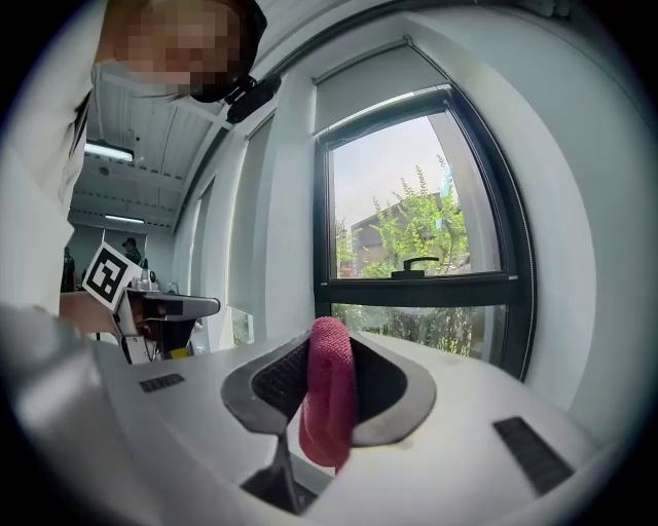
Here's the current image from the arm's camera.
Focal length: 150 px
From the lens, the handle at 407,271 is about 521 mm away.
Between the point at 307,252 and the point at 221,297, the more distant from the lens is the point at 221,297.
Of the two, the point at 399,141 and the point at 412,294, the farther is the point at 399,141.
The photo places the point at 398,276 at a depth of 538 mm.
